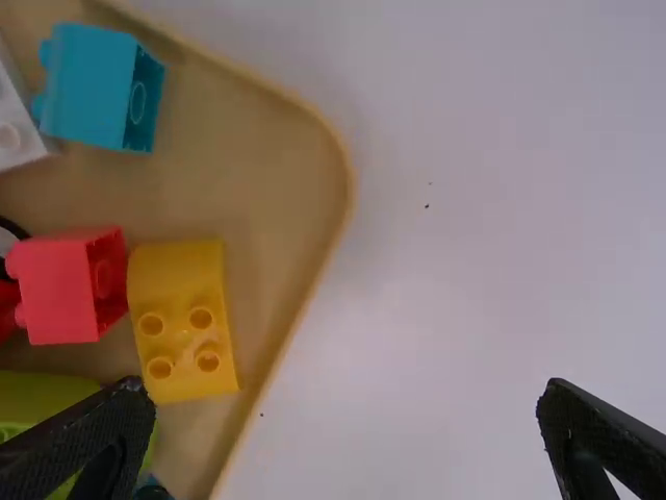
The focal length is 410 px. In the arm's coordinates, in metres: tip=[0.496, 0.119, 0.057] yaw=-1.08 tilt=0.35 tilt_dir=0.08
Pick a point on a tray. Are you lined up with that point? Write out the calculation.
Tray: at (272, 168)
Spot straight below the gripper: (317, 312)
Gap right in the image: about -0.016 m
Gap up in the image: about 0.059 m
Image right, in the arm's axes = (cos(yaw), sin(yaw)) = (cos(-1.08), sin(-1.08)) = (0.471, -0.882)
Image up, in the arm's axes = (-sin(yaw), cos(yaw)) = (0.882, 0.471)
Move = gap right * image right + gap up * image up = -0.016 * (0.471, -0.882) + 0.059 * (0.882, 0.471) = (0.045, 0.042) m
Goal = tip + move = (0.496, 0.119) + (0.045, 0.042) = (0.541, 0.161) m
Length of the move = sqrt(0.045^2 + 0.042^2) = 0.062 m
Lined up (within 0.02 m)? 0.062 >= 0.02, so no
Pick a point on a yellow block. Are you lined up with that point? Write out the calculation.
Yellow block: at (182, 324)
Spot straight below the gripper: (317, 312)
Gap right in the image: about -0.048 m
Gap up in the image: about 0.004 m
Image right, in the arm's axes = (cos(yaw), sin(yaw)) = (cos(-1.08), sin(-1.08)) = (0.471, -0.882)
Image up, in the arm's axes = (-sin(yaw), cos(yaw)) = (0.882, 0.471)
Move = gap right * image right + gap up * image up = -0.048 * (0.471, -0.882) + 0.004 * (0.882, 0.471) = (-0.019, 0.044) m
Goal = tip + move = (0.496, 0.119) + (-0.019, 0.044) = (0.477, 0.163) m
Length of the move = sqrt((-0.019)^2 + 0.044^2) = 0.048 m
Lined up (within 0.02 m)? 0.048 >= 0.02, so no
